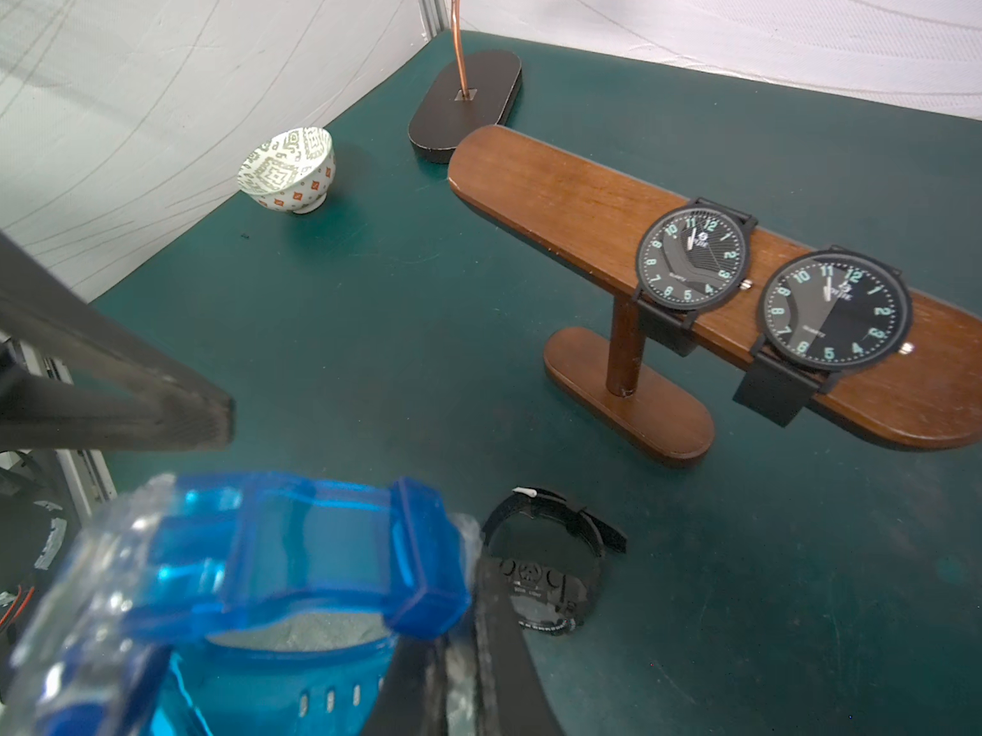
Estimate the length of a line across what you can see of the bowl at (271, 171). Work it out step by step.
Physical size ≈ 12.3 cm
Opposite edges: (236, 177), (335, 167)
Apparent size = √((335 − 236)² + (177 − 167)²) = 100 px
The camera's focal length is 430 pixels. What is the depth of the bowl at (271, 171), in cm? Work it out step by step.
Distance = focal length × physical size ÷ apparent size = 430 × 12.3 ÷ 100 = 52.9 cm
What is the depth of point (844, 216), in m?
0.359
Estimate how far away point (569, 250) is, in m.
0.204
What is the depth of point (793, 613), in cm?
22.9
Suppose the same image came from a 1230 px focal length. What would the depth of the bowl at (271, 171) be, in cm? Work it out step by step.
Distance = focal length × physical size ÷ apparent size = 1230 × 12.3 ÷ 100 = 151.3 cm
